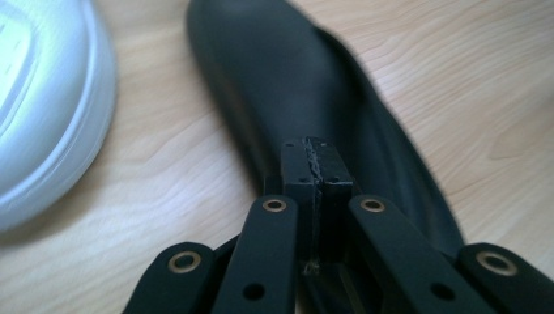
The image puts the spot at <277, 216> at a depth of 7 centimetres.
The spot at <195, 56> has a depth from the camera of 20 centimetres.
Of the spot at <390, 224> and the spot at <118, 247>, the camera is closer to the spot at <390, 224>.
Judging by eye, the spot at <59, 288> is 14 centimetres from the camera.
Relative to the camera, the spot at <516, 101> sits at a depth of 25 centimetres.
The spot at <62, 88> has a depth from the camera of 14 centimetres.
